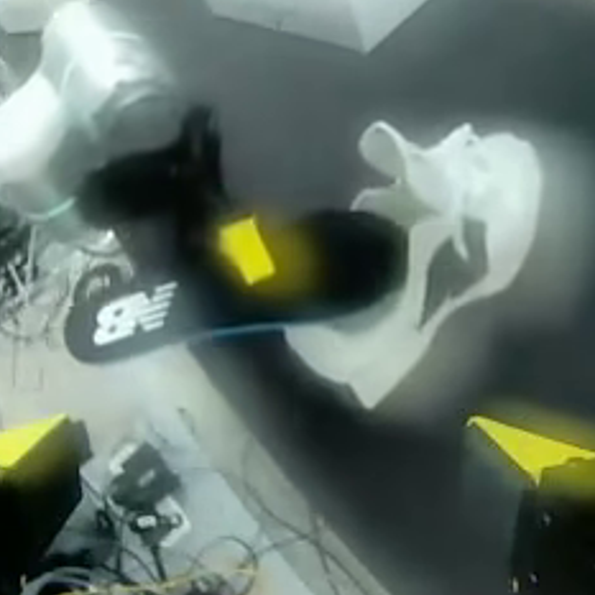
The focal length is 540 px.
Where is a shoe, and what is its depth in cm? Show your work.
Position in the image: (466, 197)
Endpoints: (365, 404), (470, 129)
Apparent span = √((470 - 365)² + (404 - 129)²) = 294 px
Real span ≈ 24.9 cm
Distance = focal length × real span / apparent span = 540 × 24.9 / 294 = 45.7 cm
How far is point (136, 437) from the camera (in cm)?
121.2
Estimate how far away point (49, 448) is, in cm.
9.0
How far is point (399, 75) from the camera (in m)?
0.654
